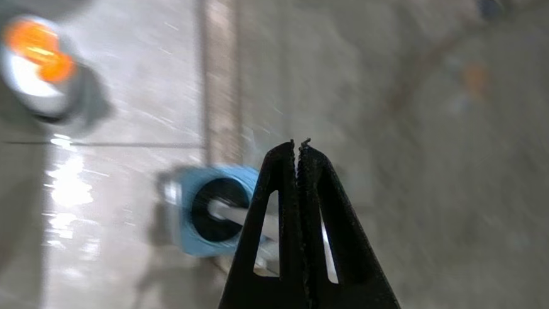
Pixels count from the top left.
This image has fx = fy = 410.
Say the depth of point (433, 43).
793 millimeters

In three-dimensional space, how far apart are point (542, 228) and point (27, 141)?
970 millimeters

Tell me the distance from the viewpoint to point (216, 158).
603 millimeters

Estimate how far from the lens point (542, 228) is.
857 millimeters

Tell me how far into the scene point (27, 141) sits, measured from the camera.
550 millimeters

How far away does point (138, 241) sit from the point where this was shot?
591 millimeters

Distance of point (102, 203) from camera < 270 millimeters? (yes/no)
no

